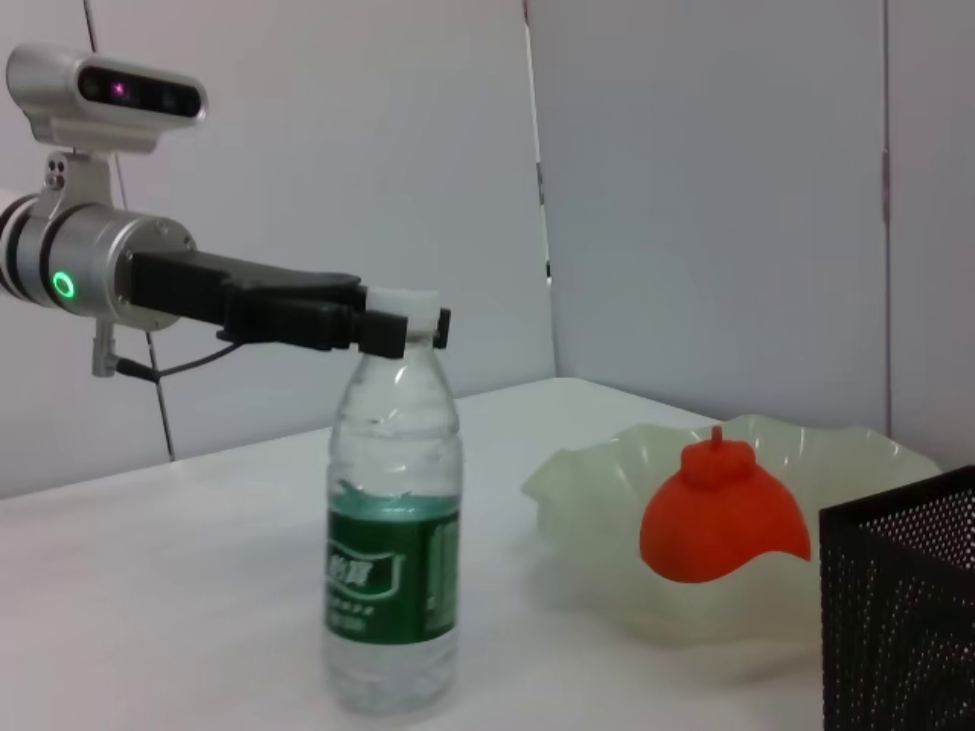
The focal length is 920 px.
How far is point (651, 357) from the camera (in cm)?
86.2
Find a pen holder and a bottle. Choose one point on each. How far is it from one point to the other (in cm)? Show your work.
Pen holder: at (899, 547), depth ≈ 27.6 cm
Bottle: at (398, 456), depth ≈ 38.7 cm
Offset in the image plane ≈ 16.2 cm
Depth offset = 38.7 − 27.6 = 11.1 cm
Total distance = √(offset in the image plane² + depth offset²) = √(16.2² + 11.1²) = 19.6 cm
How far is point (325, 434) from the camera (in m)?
0.863
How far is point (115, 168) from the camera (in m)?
0.770
